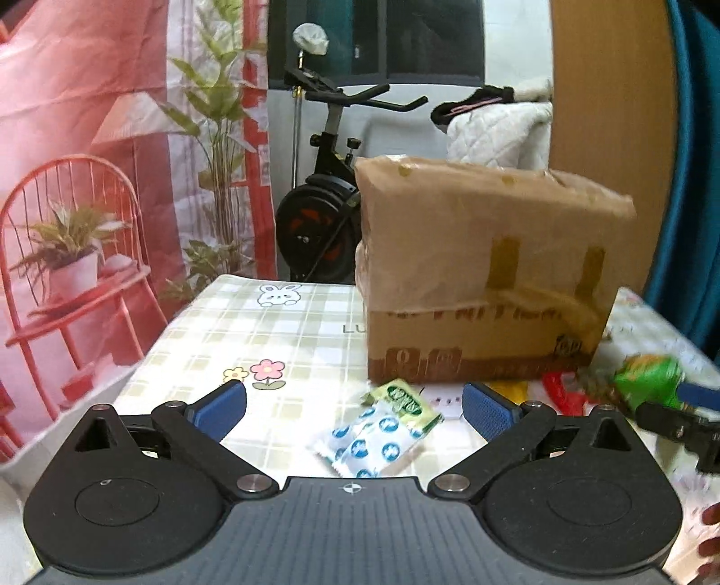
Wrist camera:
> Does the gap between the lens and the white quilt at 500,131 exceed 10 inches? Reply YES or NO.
YES
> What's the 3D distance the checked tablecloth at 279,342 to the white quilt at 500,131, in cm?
73.9 centimeters
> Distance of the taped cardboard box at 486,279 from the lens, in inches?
10.9 inches
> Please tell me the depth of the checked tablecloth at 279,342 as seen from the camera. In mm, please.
409 millimeters
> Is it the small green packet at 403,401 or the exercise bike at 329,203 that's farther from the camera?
the exercise bike
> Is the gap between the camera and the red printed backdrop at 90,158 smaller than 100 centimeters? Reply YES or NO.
YES
